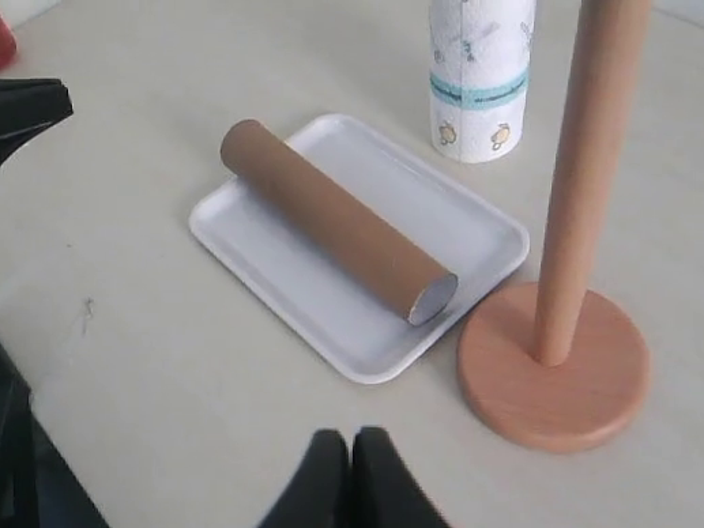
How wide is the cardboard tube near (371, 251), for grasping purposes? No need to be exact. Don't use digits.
five centimetres
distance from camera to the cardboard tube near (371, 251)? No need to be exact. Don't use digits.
fifty-one centimetres
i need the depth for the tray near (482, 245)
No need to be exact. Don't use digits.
fifty-five centimetres
